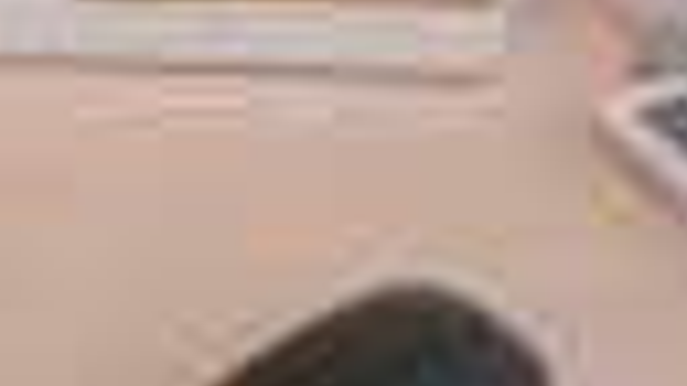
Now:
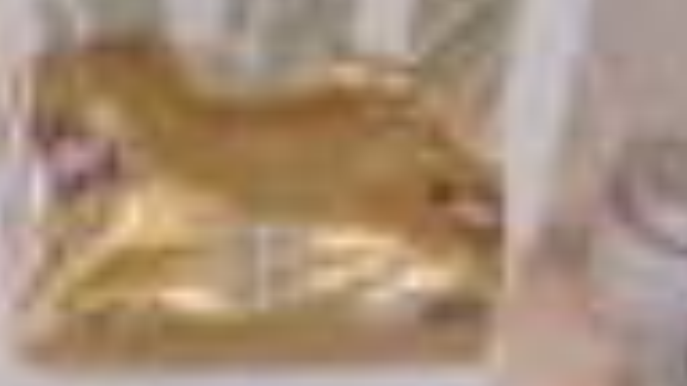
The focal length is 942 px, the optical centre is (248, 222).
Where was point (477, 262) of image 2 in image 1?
out of view
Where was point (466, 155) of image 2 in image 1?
out of view
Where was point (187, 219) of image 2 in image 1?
out of view
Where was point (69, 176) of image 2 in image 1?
out of view
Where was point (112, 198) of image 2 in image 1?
out of view
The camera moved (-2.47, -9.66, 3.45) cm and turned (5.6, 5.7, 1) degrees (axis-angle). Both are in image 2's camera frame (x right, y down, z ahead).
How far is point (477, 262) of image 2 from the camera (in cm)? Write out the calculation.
Match in image 1: out of view, so can't triangulate
Estimated depth ≈ 29.1 cm
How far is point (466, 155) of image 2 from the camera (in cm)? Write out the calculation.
Match in image 1: out of view, so can't triangulate
Estimated depth ≈ 28.0 cm
